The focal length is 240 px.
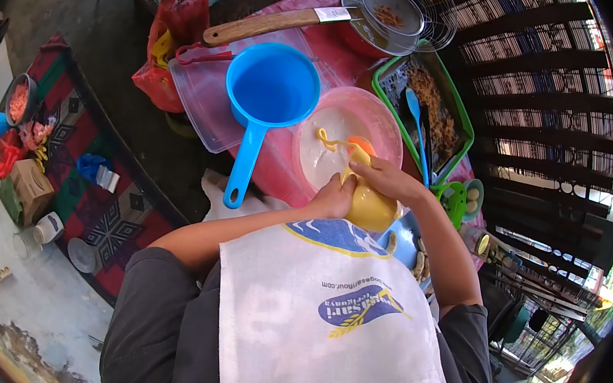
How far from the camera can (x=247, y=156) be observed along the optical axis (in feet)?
0.995

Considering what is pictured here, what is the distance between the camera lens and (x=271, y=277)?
0.176 m

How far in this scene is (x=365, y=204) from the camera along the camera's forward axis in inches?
13.47

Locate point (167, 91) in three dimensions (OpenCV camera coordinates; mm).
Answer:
(-295, -216, 408)

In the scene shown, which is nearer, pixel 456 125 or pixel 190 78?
pixel 190 78

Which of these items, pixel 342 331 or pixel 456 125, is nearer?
pixel 342 331

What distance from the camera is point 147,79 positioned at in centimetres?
34.4

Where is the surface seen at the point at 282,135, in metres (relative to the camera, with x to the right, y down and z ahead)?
(-0.047, -0.111, 0.459)

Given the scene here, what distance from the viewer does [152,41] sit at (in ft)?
1.216

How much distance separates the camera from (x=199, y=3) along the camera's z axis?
14.41 inches

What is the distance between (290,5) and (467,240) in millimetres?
831

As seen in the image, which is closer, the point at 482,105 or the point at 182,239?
the point at 182,239

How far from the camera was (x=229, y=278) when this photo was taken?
0.172m

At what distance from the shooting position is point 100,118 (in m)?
0.827

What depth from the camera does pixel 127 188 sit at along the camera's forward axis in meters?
0.965

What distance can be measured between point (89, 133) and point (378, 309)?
1.404 meters

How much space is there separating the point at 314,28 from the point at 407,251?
61.9 cm

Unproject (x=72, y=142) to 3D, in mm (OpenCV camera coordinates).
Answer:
(-1221, -252, 754)

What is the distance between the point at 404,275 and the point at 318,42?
1.604 ft

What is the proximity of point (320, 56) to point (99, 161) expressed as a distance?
1.182m

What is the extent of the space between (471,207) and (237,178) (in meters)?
0.752

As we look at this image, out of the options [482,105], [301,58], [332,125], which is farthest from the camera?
[482,105]

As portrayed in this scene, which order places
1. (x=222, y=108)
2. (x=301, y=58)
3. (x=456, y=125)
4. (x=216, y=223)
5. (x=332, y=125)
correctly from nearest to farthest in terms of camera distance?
(x=216, y=223) → (x=301, y=58) → (x=222, y=108) → (x=332, y=125) → (x=456, y=125)
